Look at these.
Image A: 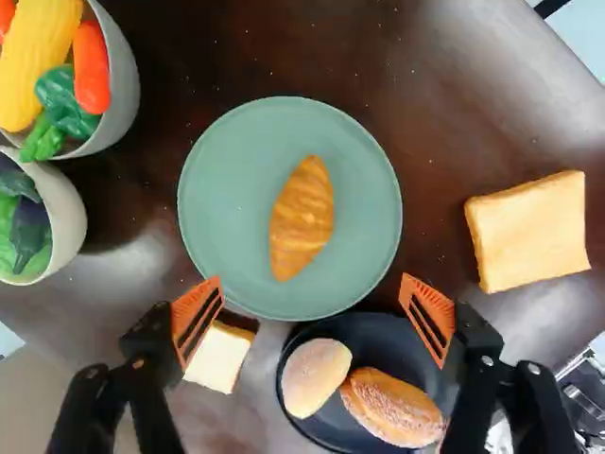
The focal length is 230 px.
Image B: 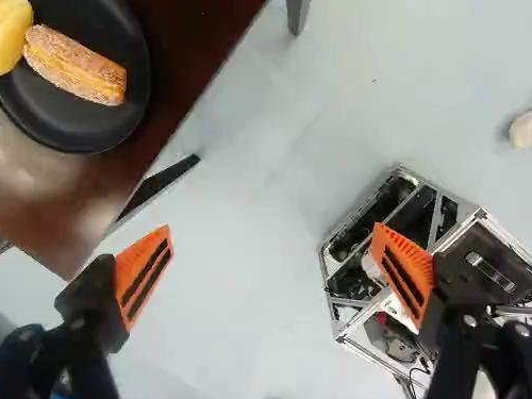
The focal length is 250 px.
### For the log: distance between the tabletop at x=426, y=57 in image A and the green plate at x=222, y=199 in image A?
10.1 inches

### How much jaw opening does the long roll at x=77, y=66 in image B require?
2.5 inches

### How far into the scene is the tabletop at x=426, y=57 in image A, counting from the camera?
8.6 inches

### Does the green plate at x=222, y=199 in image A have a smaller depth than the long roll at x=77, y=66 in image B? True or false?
True

